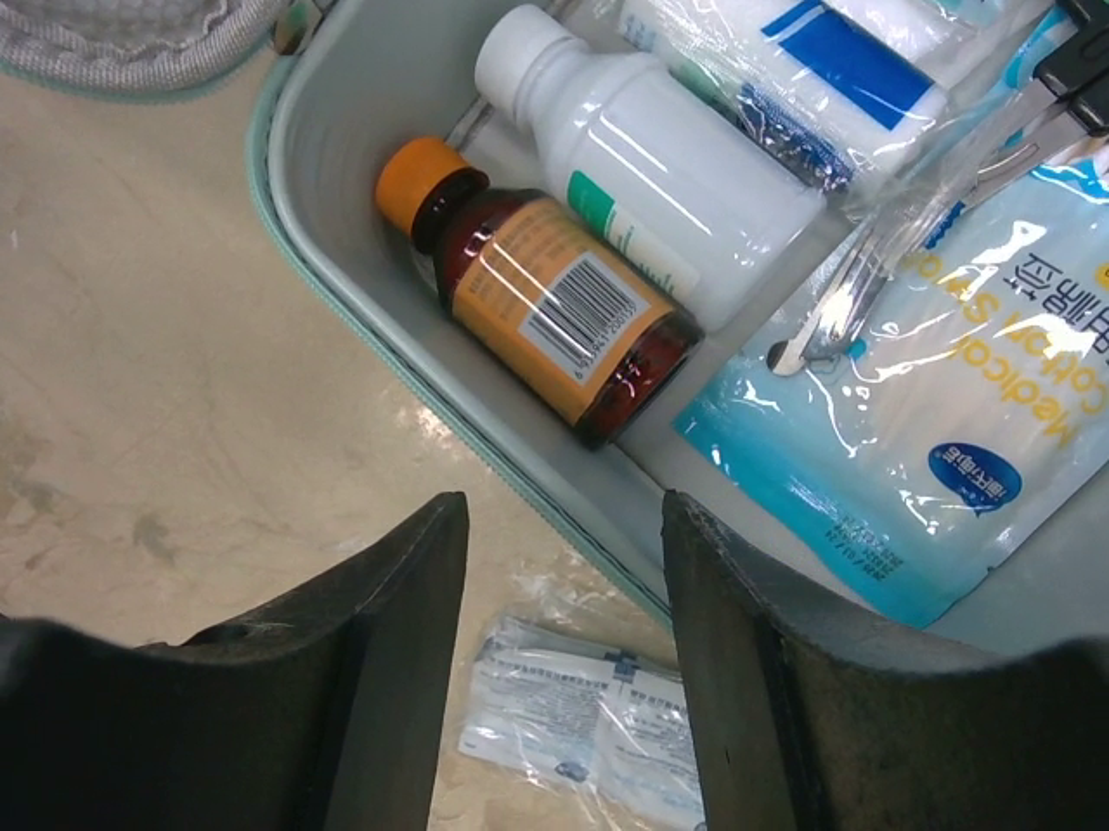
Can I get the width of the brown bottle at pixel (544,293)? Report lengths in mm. around 40 mm
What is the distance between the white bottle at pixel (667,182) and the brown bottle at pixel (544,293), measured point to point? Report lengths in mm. around 41 mm
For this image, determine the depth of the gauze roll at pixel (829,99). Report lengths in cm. around 16.3 cm
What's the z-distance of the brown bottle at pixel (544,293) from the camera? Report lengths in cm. around 17.5 cm
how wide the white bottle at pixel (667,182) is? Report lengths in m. around 0.040 m
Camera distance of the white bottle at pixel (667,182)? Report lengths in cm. around 16.9 cm
